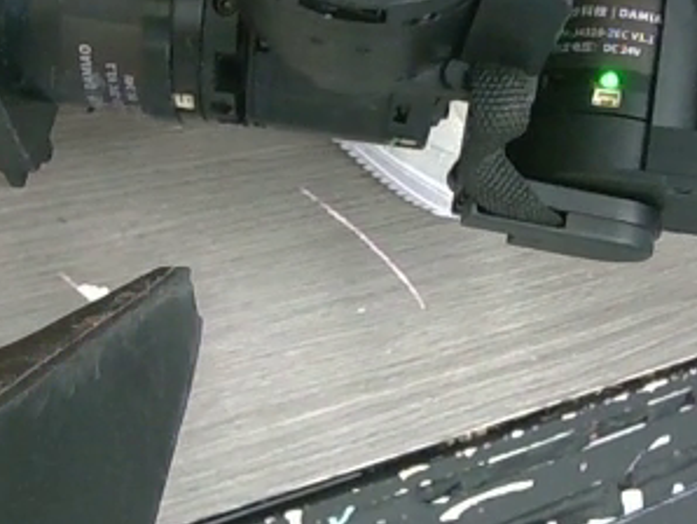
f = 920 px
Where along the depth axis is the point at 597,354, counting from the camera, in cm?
46

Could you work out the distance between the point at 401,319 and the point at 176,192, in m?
0.12

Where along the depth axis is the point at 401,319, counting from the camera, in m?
0.43

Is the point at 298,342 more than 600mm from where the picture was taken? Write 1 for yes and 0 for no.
0

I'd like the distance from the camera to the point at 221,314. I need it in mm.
401

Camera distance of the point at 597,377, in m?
0.46

